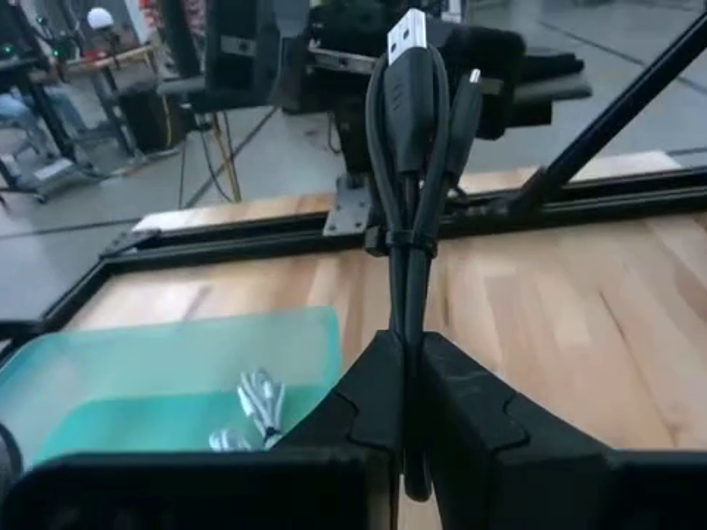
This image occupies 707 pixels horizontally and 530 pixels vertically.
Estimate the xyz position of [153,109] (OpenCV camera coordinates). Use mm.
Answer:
(-1608, -1252, 3882)

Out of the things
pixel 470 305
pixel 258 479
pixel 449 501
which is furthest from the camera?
pixel 470 305

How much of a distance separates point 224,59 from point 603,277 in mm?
364

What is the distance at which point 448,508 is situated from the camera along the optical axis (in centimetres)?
7.6

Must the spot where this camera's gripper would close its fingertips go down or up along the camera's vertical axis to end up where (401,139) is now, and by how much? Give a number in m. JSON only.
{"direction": "up", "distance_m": 0.050}

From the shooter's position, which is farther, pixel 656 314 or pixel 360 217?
pixel 360 217

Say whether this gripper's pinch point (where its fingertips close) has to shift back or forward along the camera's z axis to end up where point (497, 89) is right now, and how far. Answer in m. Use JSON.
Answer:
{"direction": "forward", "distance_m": 0.172}

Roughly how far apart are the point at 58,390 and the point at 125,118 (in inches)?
157.59

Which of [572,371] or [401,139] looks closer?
[401,139]

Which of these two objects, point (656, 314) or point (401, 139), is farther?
point (656, 314)

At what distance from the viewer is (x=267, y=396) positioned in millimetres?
355

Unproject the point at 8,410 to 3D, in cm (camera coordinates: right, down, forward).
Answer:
(-26.7, 11.2, 37.1)

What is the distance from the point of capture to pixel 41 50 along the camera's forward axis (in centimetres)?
369.1

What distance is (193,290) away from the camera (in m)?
0.538

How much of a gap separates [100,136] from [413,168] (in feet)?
14.965

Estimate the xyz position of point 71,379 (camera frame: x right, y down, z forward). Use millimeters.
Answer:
(-234, 95, 399)

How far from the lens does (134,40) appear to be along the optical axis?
400.3cm

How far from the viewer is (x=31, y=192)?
3714 millimetres

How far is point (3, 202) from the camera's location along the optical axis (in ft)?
12.495

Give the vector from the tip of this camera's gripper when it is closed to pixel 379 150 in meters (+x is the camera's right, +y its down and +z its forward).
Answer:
(-0.007, -0.048, 0.010)

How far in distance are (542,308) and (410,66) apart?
0.341 m

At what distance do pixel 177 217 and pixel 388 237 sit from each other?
0.656 m

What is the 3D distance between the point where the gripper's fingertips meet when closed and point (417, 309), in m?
0.013

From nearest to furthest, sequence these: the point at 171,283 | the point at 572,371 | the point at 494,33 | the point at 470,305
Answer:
the point at 494,33 → the point at 572,371 → the point at 470,305 → the point at 171,283

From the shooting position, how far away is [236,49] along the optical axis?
0.284 metres

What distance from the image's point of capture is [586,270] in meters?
0.444
